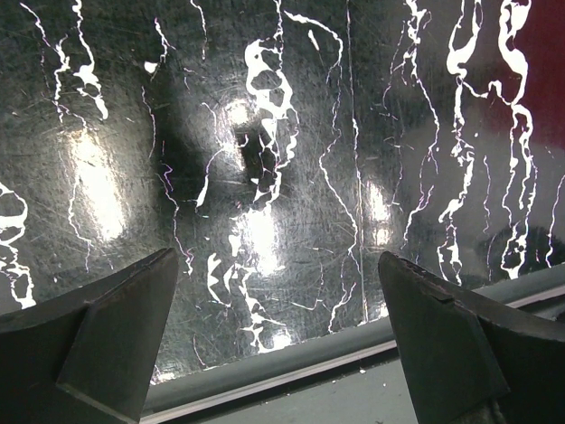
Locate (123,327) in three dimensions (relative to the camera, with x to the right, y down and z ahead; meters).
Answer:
(-0.045, 0.033, 0.100)

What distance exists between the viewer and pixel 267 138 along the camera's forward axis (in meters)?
0.210

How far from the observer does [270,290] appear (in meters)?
0.239

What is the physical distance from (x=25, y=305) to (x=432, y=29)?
293 millimetres

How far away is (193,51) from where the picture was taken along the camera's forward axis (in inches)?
7.34

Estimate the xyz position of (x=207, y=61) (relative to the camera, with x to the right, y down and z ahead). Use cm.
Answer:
(-4.0, -8.1, 18.9)

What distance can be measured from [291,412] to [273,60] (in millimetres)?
252

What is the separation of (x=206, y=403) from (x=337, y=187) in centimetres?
18.7

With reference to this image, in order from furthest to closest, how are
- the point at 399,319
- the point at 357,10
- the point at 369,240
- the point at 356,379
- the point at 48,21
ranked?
the point at 356,379, the point at 369,240, the point at 357,10, the point at 48,21, the point at 399,319

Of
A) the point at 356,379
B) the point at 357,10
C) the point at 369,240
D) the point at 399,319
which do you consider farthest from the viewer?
the point at 356,379

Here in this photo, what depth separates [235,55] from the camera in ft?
0.630

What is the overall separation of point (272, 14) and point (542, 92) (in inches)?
7.96

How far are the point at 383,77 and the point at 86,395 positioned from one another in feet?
0.704

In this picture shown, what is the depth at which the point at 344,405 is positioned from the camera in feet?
0.926

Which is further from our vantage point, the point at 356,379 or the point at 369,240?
the point at 356,379

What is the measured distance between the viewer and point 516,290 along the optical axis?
31.4cm

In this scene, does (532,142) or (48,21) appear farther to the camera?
(532,142)

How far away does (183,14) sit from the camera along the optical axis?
7.10 inches

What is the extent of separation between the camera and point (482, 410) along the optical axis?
7.4cm

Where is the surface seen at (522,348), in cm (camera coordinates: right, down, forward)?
(4.2, 2.4, 6.1)

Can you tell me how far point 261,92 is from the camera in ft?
0.660

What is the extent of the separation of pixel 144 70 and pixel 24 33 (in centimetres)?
5.4
